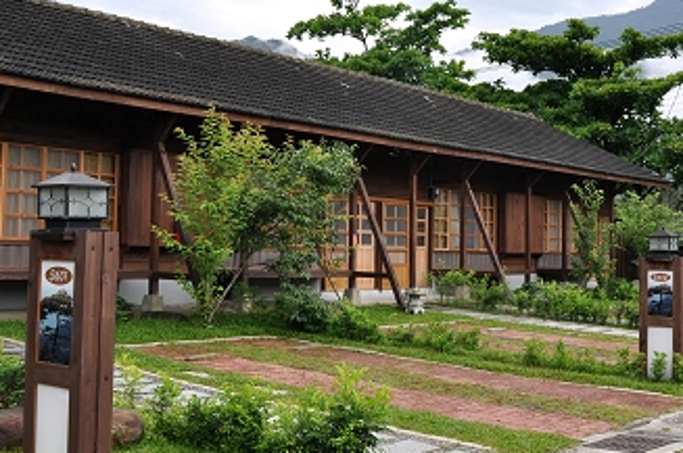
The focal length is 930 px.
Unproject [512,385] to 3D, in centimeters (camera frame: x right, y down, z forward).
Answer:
(187, 173, 1012)

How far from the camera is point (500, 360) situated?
11.9m

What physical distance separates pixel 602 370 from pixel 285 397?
4.57 metres

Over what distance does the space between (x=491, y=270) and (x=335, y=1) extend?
66.0ft

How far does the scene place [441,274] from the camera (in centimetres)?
2091

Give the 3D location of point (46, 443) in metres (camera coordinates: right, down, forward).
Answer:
(-1.53, 1.14, 5.16)

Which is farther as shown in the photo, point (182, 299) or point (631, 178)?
point (631, 178)

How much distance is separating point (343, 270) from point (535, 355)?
6511 millimetres

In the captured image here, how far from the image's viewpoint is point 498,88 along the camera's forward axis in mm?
35218

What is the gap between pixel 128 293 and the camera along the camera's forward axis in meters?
15.2

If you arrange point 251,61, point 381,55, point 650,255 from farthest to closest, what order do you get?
point 381,55, point 251,61, point 650,255

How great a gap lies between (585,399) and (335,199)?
8.49 metres

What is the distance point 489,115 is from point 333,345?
14029 mm

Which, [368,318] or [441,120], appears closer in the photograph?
[368,318]

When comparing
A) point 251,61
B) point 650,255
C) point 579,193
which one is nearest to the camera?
point 650,255

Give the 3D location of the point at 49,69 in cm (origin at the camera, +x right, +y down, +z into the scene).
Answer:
(-390, -211, 1297)

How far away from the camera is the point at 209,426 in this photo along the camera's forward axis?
21.1ft

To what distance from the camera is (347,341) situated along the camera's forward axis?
13.2 m

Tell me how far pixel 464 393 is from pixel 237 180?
5.11 metres

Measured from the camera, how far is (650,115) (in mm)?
31425

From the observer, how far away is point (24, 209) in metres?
14.0

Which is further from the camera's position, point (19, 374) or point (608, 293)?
point (608, 293)

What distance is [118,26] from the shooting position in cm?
1694
